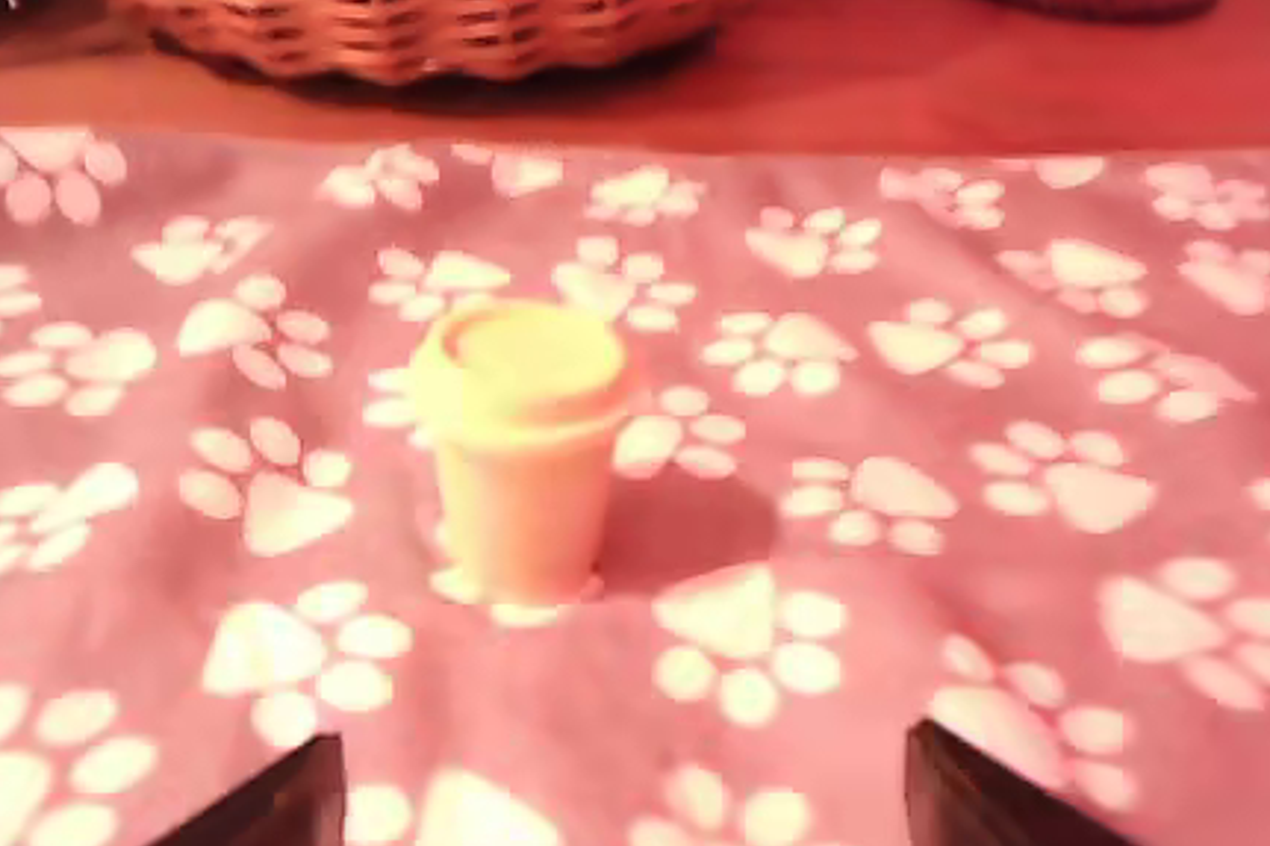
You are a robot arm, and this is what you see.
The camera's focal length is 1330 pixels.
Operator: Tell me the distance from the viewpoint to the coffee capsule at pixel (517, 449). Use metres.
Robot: 0.192 metres
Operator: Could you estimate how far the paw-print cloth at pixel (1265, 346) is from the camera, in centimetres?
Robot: 28.6 centimetres
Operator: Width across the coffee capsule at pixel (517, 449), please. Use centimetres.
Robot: 2.7 centimetres
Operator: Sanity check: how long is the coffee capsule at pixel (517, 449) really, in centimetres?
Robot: 4.9 centimetres
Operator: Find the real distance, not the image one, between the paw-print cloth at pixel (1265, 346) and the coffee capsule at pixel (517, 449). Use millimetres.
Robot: 184 millimetres
